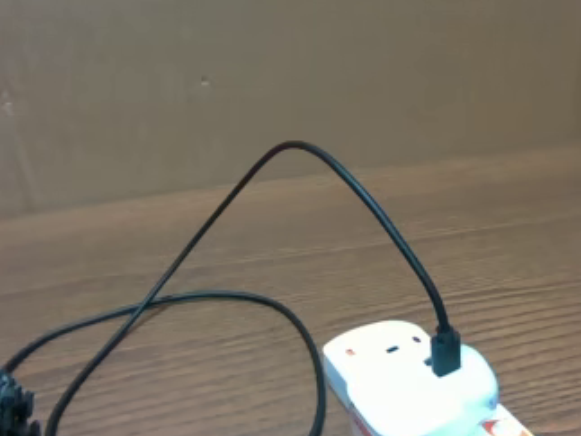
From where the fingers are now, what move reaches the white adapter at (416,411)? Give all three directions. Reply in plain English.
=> The displacement from the fingertips to the white adapter at (416,411) in the end-effector frame is 0.04 m right, 0.13 m down and 0.13 m forward.
